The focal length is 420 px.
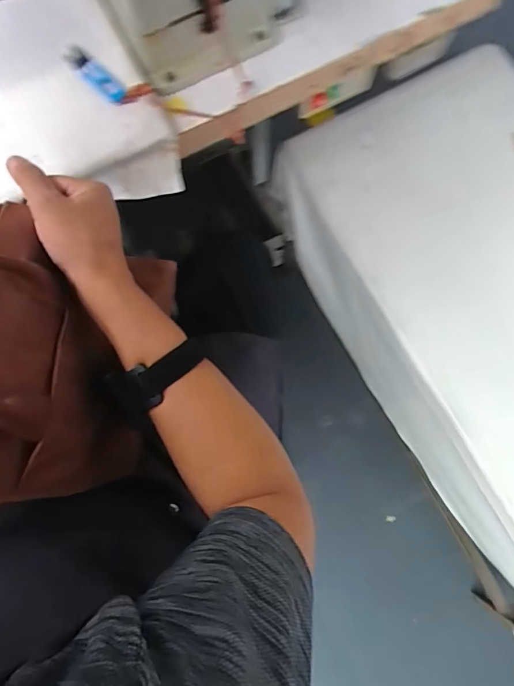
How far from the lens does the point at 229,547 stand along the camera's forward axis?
0.831 ft

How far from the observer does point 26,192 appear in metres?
0.33

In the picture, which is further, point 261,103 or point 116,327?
point 261,103

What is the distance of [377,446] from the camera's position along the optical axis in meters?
1.13

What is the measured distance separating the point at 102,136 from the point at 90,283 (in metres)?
0.23

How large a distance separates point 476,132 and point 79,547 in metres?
0.82

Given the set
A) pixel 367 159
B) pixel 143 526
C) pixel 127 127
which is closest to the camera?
pixel 143 526

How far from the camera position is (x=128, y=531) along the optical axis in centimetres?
36.6

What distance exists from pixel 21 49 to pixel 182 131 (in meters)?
0.20

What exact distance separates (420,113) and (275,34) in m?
0.34

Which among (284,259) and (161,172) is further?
(284,259)

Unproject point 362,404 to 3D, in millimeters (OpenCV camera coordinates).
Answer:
(281, 164, 1122)

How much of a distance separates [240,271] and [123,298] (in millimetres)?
352

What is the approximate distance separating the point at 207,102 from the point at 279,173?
0.996 ft

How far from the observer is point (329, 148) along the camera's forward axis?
722mm

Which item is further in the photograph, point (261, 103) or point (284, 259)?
point (284, 259)

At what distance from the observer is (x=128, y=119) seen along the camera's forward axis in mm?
471

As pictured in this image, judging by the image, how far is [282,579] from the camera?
249 mm

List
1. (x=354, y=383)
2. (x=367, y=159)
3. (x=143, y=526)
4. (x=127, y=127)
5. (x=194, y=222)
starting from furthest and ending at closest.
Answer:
(x=354, y=383), (x=194, y=222), (x=367, y=159), (x=127, y=127), (x=143, y=526)

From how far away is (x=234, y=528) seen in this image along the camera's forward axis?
272 millimetres

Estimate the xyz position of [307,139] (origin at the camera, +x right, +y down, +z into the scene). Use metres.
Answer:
(0.086, -0.348, 0.721)

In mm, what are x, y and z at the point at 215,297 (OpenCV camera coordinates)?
(-69, -75, 692)

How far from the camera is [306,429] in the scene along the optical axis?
1.20 meters
